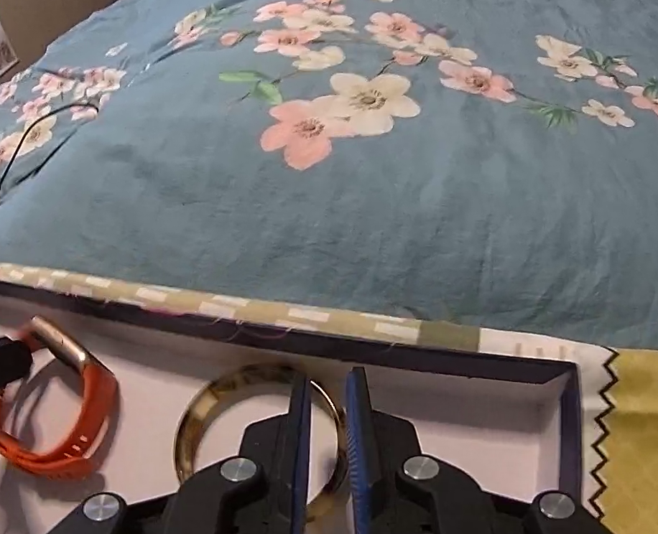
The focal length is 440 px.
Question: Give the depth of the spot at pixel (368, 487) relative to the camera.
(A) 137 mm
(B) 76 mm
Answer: (B) 76 mm

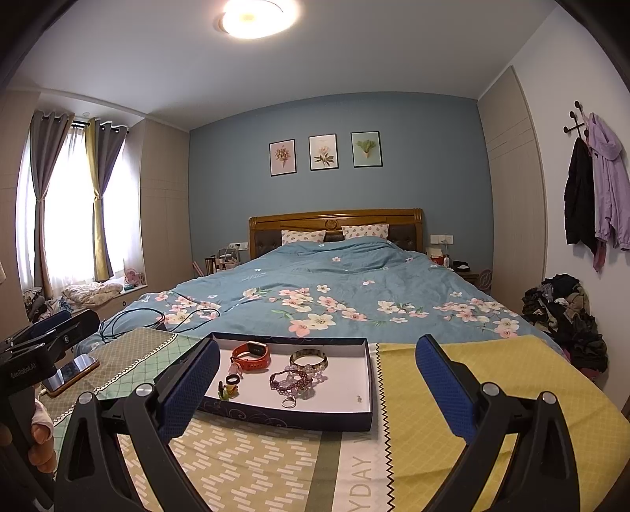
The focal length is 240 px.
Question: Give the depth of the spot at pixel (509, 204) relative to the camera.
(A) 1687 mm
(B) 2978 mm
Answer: (A) 1687 mm

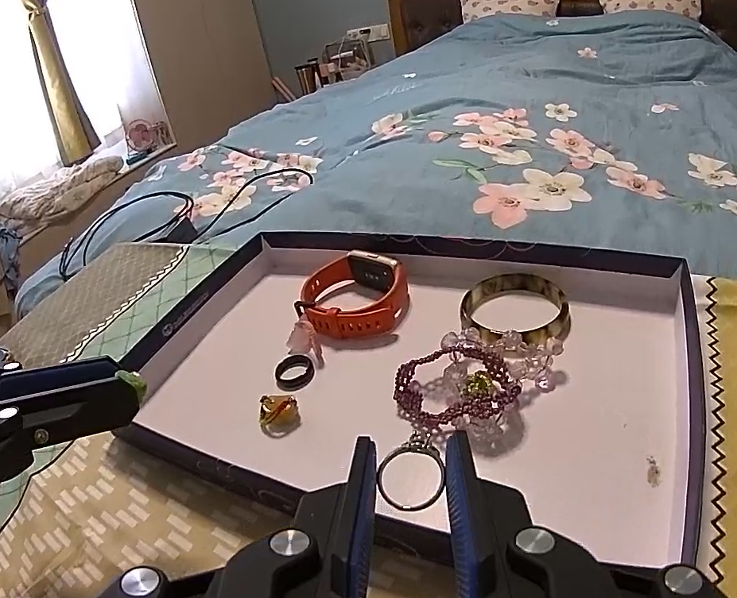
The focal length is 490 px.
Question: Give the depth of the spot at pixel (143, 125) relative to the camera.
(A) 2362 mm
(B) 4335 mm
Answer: (A) 2362 mm

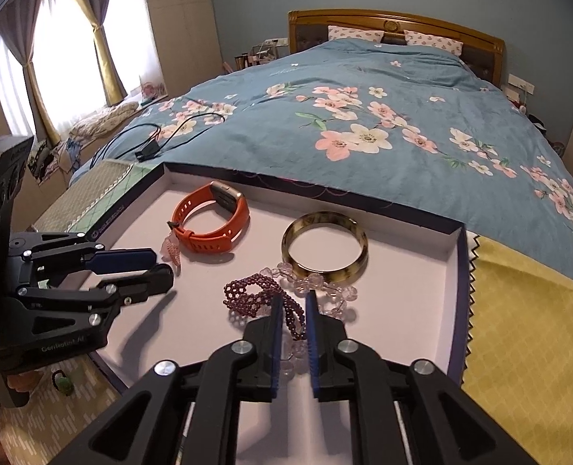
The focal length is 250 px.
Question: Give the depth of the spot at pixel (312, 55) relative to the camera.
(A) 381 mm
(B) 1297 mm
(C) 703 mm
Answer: (B) 1297 mm

